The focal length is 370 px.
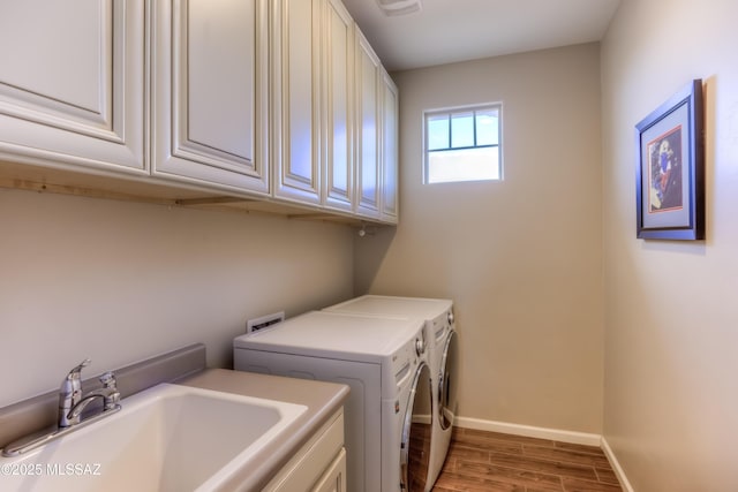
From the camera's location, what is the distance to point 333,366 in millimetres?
1312

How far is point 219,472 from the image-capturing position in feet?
2.30

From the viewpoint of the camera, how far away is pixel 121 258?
43.9 inches

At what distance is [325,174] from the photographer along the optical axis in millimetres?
1554

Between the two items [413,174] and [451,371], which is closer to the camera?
[451,371]

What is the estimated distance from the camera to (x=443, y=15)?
2059mm

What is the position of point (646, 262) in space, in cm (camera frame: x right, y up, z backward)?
(125, -7, -166)

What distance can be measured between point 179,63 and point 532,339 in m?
2.47

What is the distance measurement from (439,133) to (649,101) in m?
1.37

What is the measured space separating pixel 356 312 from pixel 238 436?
1.11 m

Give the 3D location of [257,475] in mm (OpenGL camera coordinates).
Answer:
(-218, -449, -719)

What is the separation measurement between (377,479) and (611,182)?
6.62 feet

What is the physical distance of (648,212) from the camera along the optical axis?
158 cm

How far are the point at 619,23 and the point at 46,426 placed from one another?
9.51ft

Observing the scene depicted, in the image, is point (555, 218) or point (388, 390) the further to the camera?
point (555, 218)

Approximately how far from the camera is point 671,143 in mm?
1365

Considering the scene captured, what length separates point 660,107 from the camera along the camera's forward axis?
4.75 feet

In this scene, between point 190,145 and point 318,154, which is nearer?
point 190,145

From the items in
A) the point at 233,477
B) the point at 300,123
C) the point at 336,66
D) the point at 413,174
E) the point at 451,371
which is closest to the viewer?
the point at 233,477

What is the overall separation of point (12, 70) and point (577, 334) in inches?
109

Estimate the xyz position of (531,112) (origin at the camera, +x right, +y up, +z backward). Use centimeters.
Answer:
(109, 90, -248)

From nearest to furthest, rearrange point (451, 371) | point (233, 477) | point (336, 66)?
point (233, 477) < point (336, 66) < point (451, 371)

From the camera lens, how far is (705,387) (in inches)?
46.5
